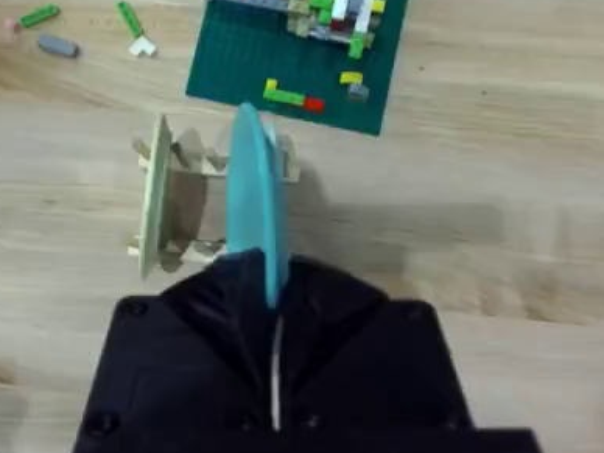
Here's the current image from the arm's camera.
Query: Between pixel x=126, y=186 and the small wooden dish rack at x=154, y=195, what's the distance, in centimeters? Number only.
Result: 12.8
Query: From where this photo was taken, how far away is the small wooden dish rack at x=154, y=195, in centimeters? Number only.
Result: 33.5
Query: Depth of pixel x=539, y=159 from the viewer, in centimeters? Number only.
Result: 46.2
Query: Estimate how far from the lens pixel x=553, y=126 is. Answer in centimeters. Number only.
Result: 46.5
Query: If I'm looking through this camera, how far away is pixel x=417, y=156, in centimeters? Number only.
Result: 46.0
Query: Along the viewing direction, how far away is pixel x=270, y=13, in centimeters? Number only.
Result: 46.2
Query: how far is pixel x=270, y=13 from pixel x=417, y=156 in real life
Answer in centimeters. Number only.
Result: 16.7
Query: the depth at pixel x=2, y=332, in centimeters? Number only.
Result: 43.6
